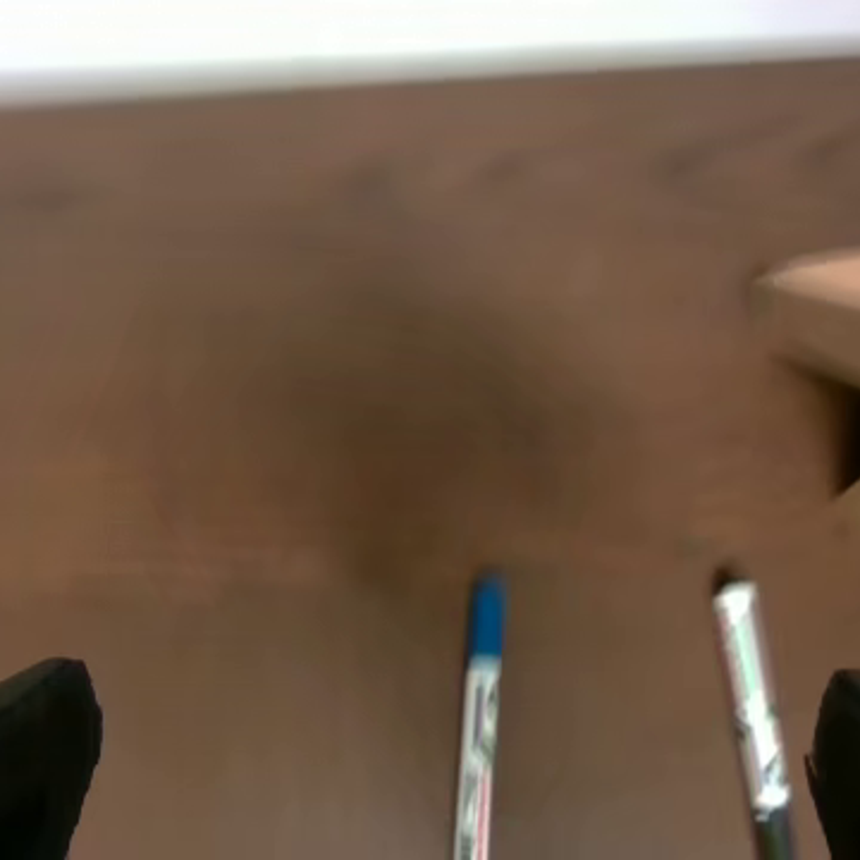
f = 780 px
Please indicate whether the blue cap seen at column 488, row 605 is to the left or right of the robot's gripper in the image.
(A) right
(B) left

A

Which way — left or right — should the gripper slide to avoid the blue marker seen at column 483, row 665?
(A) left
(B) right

A

